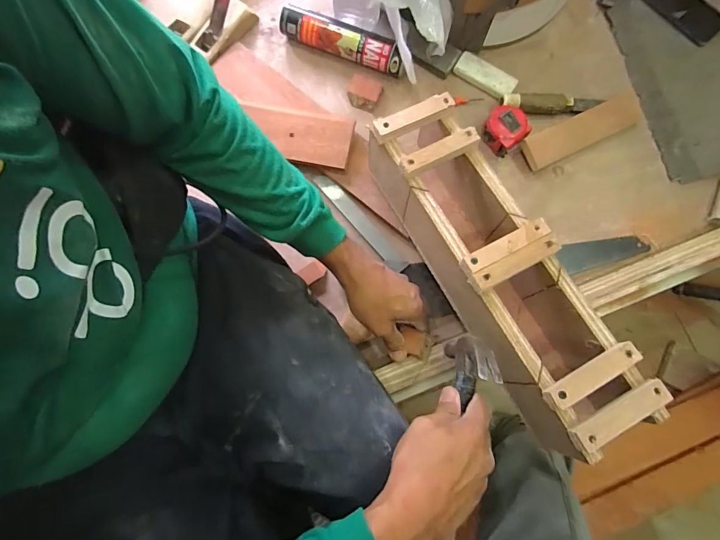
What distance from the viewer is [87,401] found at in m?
0.303

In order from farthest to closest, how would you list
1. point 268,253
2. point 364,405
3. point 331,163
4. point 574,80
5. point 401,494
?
point 574,80, point 331,163, point 268,253, point 364,405, point 401,494

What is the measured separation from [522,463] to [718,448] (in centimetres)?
46.6

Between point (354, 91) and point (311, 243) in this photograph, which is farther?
point (354, 91)

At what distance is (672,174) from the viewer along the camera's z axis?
608 millimetres

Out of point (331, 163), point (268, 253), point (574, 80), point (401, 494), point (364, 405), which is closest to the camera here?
point (401, 494)

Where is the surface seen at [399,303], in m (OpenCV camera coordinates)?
(0.047, 0.040, 0.456)

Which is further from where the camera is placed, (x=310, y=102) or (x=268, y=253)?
(x=310, y=102)

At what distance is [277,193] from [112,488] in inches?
12.79

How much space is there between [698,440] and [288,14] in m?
1.124

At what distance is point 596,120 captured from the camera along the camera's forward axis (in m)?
0.606

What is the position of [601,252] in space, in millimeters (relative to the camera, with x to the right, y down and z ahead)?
(375, -27, 595)

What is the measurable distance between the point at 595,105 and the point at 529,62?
0.133 meters

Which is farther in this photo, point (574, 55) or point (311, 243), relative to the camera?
point (574, 55)

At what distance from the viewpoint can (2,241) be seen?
19.5 centimetres

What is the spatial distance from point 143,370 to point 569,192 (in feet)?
2.049

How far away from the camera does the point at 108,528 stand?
353mm

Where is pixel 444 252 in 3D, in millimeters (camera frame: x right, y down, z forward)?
(116, -25, 527)

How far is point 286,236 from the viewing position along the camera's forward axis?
413 millimetres

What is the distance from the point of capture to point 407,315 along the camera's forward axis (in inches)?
18.38

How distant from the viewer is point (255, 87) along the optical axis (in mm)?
634

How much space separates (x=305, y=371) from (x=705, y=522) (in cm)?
98.3

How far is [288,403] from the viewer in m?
0.400
